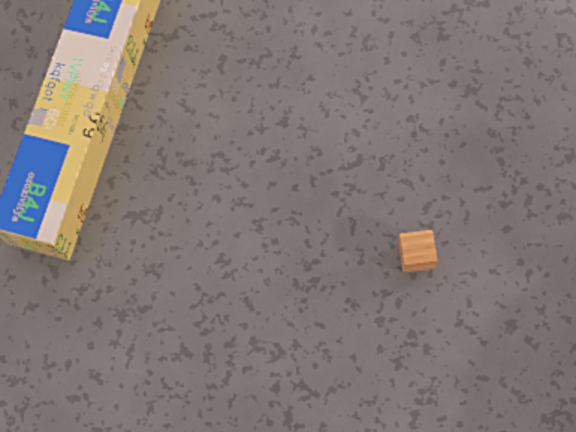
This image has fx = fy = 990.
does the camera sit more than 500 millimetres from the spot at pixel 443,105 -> Yep.
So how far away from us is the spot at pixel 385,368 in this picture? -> The spot at pixel 385,368 sits about 607 millimetres away.
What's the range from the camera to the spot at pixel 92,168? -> It's 636 millimetres away.
